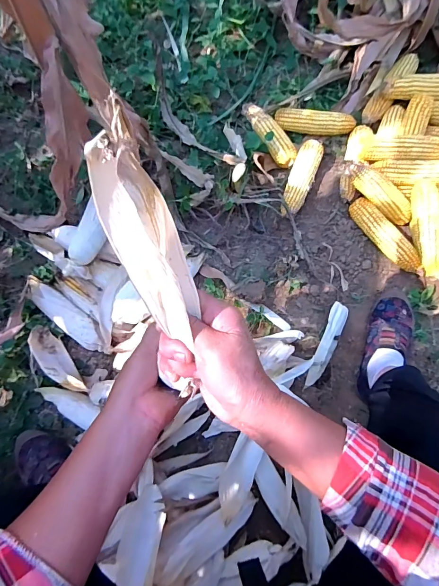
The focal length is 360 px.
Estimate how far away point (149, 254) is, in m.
0.25
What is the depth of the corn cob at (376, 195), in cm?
77.0
